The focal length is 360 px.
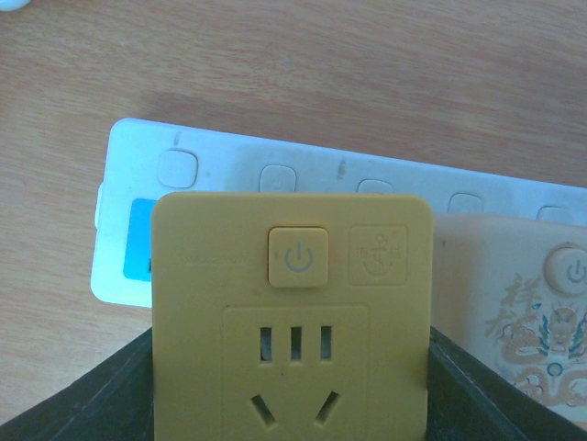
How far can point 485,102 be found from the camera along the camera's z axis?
0.189 m

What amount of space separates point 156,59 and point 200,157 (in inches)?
2.64

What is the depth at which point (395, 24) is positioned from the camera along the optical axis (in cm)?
18.5

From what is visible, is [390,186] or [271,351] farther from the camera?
[390,186]

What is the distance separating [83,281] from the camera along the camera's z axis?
0.581 feet

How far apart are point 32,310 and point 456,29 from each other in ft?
0.847

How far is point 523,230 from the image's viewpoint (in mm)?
98

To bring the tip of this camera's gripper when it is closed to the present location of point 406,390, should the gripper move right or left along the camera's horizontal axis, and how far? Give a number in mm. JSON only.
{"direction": "right", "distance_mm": 24}

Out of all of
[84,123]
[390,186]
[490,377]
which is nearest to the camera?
[490,377]

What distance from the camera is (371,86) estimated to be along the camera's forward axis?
185 millimetres

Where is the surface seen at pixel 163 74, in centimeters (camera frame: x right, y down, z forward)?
(-6.3, -7.1, 17.8)

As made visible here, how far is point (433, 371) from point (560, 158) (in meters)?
0.174

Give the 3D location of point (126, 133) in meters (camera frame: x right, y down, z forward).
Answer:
(-0.068, -0.035, 0.148)

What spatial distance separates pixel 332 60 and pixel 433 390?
15.8cm

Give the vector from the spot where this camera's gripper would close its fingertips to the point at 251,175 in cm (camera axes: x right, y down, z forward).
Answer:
(-1.7, -5.2, 5.6)

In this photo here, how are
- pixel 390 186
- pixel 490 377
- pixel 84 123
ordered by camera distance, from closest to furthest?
pixel 490 377, pixel 390 186, pixel 84 123

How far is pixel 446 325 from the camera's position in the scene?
107 millimetres

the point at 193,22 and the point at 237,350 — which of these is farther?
the point at 193,22

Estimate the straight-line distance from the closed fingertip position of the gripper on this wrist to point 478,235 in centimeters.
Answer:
5.9

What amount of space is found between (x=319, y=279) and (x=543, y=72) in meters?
0.197

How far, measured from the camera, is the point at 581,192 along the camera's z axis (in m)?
0.162

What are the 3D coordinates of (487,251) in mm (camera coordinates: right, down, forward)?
(54, 9, 98)

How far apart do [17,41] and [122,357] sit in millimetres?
182

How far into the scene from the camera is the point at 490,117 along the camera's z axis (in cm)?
18.9

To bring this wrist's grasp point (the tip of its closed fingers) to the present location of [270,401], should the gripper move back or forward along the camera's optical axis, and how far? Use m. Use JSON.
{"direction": "back", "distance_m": 0.020}

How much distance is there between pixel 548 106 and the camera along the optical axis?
191 mm

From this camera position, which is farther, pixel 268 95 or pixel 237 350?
pixel 268 95
